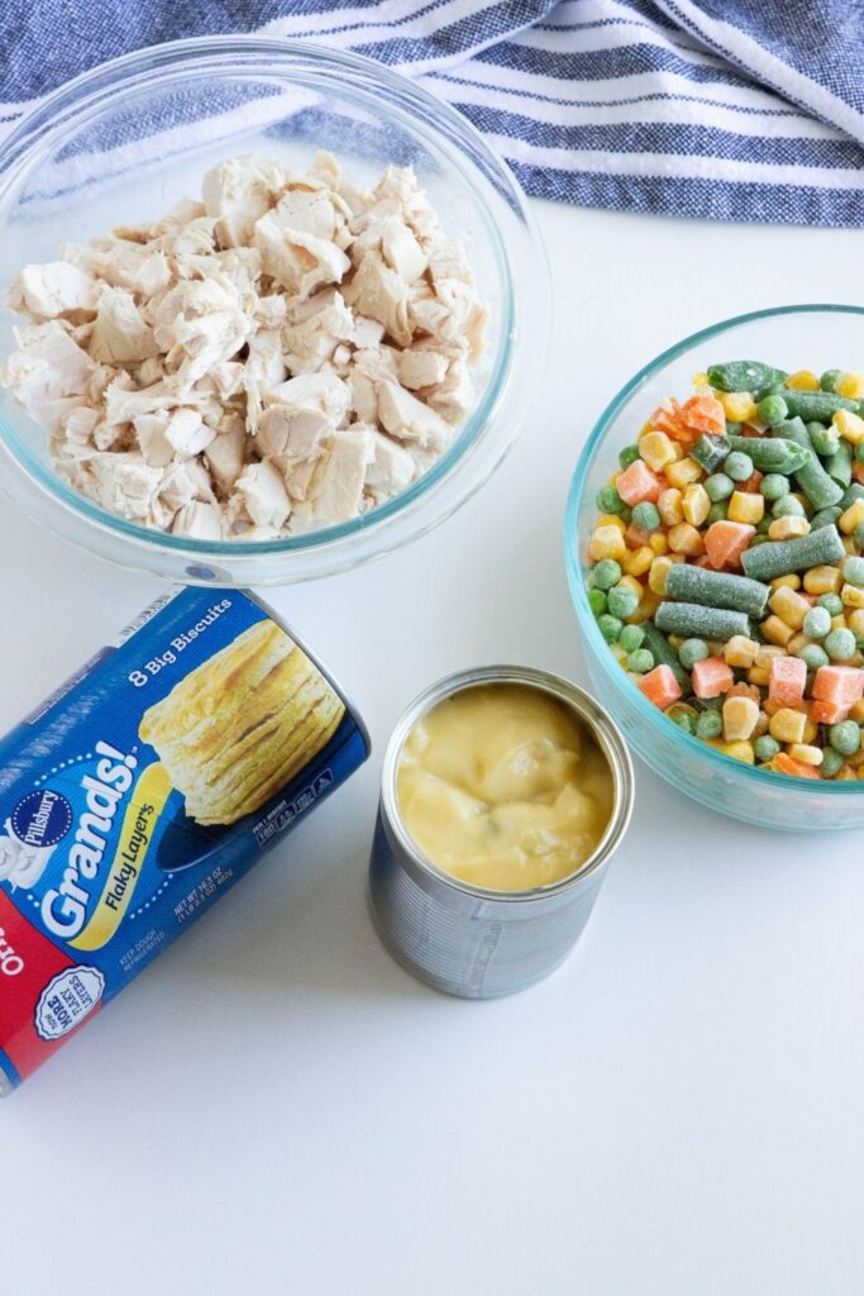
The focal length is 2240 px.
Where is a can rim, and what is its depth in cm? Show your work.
Pixel: (564, 696)
Endpoints: (386, 756), (633, 787)
Size in the image = sqrt((633 - 386)**2 + (787 - 756)**2) = 249 px
Physical size ~ 6.7 cm
Depth = focal length * physical size / size in the image = 2240 * 6.7 / 249 = 60.3 cm
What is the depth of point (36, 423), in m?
0.678
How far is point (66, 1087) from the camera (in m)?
0.645
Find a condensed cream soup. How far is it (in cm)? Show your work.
Pixel: (502, 787)
Endpoints: (407, 741), (601, 833)
Size in the image = sqrt((601 - 407)**2 + (833 - 741)**2) = 215 px
Physical size ~ 5.9 cm
Depth = focal length * physical size / size in the image = 2240 * 5.9 / 215 = 61.5 cm
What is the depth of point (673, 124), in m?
0.804
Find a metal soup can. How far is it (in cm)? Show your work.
Pixel: (478, 915)
Endpoints: (444, 990), (558, 677)
Size in the image = sqrt((558 - 444)**2 + (990 - 677)**2) = 333 px
Physical size ~ 9.1 cm
Depth = focal length * physical size / size in the image = 2240 * 9.1 / 333 = 61.2 cm
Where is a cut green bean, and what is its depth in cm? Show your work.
Pixel: (716, 589)
Endpoints: (666, 577), (767, 600)
Size in the image = sqrt((767 - 666)**2 + (600 - 577)**2) = 104 px
Physical size ~ 3.1 cm
Depth = focal length * physical size / size in the image = 2240 * 3.1 / 104 = 66.8 cm
